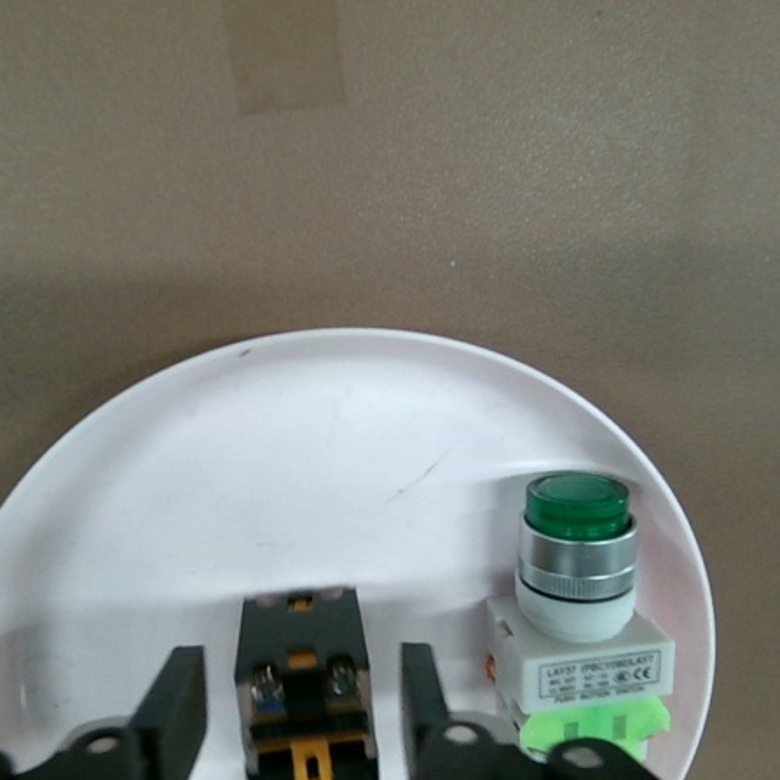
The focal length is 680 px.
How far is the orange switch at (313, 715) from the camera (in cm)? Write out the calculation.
True span ≈ 2.9 cm
Endpoints: (240, 723), (371, 710)
Apparent span = √((371 − 240)² + (723 − 710)²) = 132 px
Depth = focal length × true span ÷ apparent span = 680 × 2.9 ÷ 132 = 14.9 cm
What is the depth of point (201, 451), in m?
0.159
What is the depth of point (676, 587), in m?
0.167
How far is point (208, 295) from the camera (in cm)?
15.4
